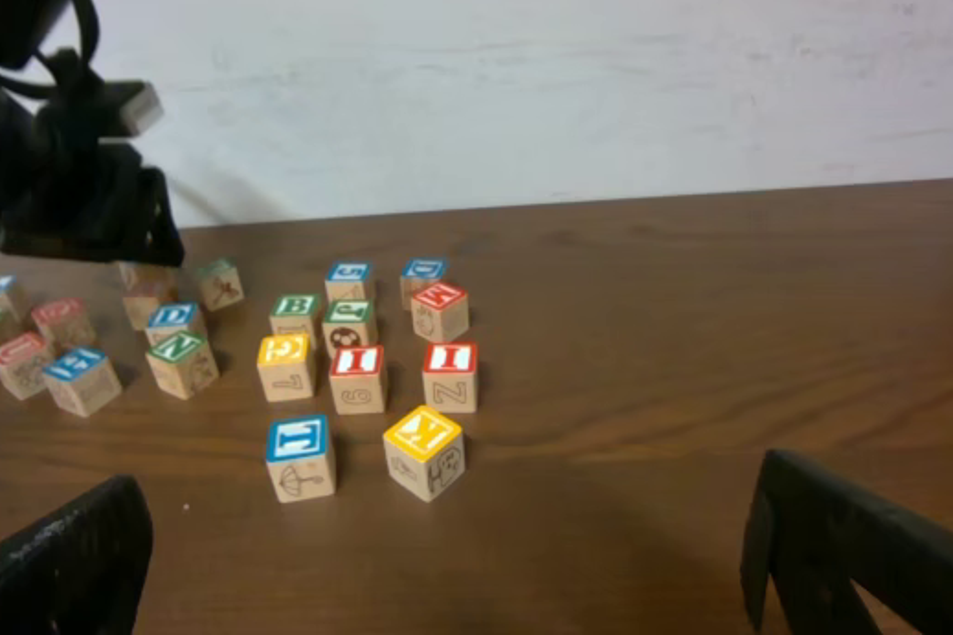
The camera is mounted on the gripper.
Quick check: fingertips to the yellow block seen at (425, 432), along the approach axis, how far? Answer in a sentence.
I'd say 0.177 metres.
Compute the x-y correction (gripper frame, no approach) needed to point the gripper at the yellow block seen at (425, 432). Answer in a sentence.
Shift 0.007 metres left and 0.116 metres down.
